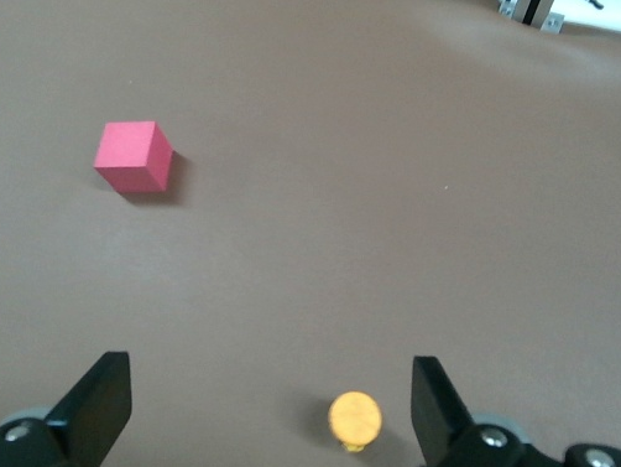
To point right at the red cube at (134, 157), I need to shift 169 mm left and 77 mm up.
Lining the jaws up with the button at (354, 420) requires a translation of 49 mm right and 119 mm down.
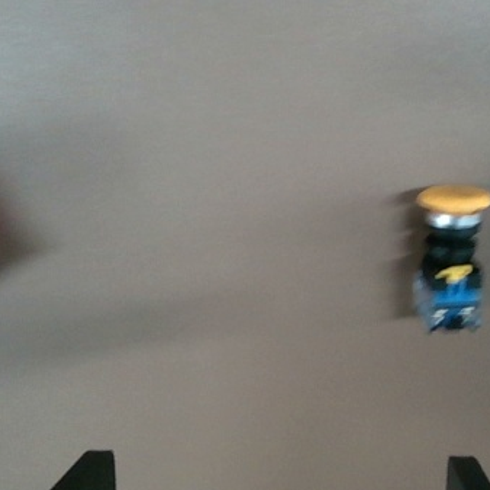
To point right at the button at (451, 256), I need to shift 82 mm right and 59 mm up.
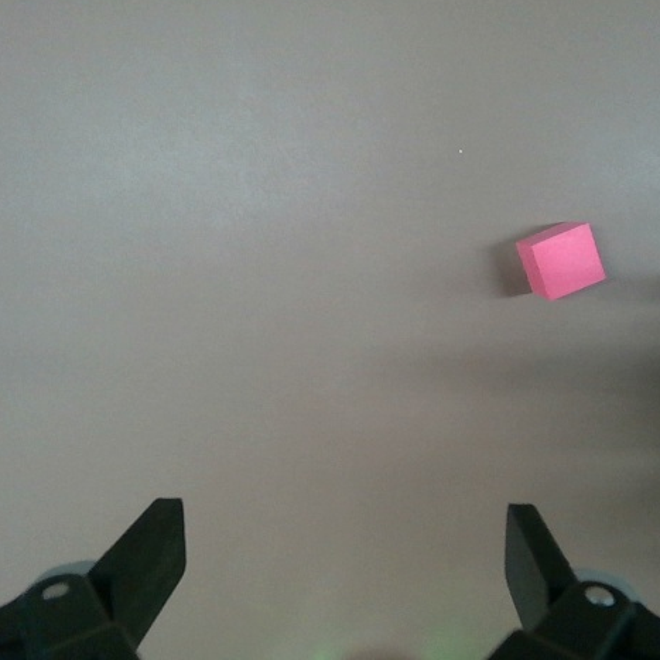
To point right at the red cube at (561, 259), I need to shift 187 mm right and 95 mm up.
